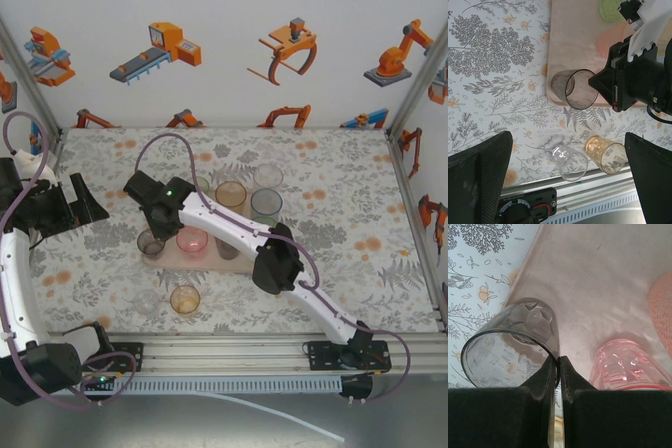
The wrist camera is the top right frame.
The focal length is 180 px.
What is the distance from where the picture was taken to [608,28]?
0.42m

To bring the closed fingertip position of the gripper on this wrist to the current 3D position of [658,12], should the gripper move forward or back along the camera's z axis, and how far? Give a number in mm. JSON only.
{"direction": "forward", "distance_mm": 42}

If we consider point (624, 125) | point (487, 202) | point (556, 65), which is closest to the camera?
point (487, 202)

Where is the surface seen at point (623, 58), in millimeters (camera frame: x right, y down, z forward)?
(79, -66, 224)

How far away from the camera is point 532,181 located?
417 millimetres

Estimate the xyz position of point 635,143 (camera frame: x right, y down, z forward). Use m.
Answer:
(0.052, 0.021, 0.123)

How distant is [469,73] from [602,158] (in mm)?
345

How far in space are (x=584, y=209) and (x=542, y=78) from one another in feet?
1.21

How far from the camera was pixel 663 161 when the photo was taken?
0.09 m

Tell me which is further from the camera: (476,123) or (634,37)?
(476,123)

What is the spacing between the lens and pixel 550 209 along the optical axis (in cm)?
43.5

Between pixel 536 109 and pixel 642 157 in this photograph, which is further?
pixel 536 109

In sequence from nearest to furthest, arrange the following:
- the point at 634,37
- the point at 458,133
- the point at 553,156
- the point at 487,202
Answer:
the point at 487,202 → the point at 634,37 → the point at 458,133 → the point at 553,156

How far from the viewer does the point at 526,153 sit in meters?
0.40

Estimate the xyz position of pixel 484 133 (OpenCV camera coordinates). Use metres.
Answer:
(-0.146, 0.042, 0.358)

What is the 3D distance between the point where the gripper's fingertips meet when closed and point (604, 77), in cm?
17.8

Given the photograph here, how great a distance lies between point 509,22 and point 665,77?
284 millimetres

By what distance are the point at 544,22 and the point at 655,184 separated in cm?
35.8

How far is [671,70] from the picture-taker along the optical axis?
142mm

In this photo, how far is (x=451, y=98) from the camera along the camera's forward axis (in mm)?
326

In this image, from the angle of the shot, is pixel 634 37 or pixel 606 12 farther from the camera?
pixel 606 12

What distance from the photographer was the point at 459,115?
336 millimetres

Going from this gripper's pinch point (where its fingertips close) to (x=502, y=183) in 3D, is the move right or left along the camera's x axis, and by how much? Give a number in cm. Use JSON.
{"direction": "left", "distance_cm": 4.7}

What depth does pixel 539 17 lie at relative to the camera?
0.36m

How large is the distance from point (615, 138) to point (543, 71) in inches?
10.61

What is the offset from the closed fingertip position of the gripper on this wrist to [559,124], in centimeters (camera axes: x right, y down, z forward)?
(-0.8, 0.9, 26.9)

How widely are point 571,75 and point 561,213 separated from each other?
35.4cm
